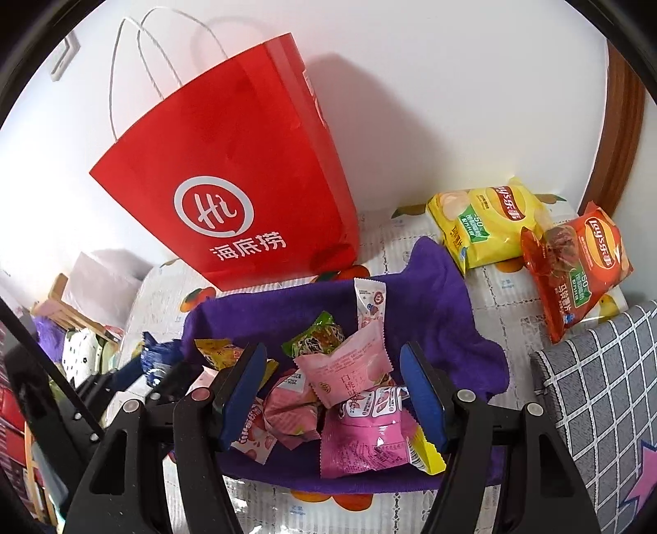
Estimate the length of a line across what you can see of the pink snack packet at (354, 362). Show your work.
Actual size ≈ 6.8 cm
Opposite edges: (310, 384), (385, 348)
Size in the image = √((385 - 310)² + (384 - 348)²) = 83 px
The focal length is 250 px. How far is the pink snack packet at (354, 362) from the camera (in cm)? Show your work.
Depth = focal length · actual size / size in the image = 250 · 6.8 / 83 = 20.5 cm
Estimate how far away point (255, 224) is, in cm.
24.0
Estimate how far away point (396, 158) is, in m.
0.303
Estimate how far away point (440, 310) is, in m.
0.232
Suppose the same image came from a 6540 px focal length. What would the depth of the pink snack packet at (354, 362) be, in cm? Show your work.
Depth = focal length · actual size / size in the image = 6540 · 6.8 / 83 = 535.8 cm
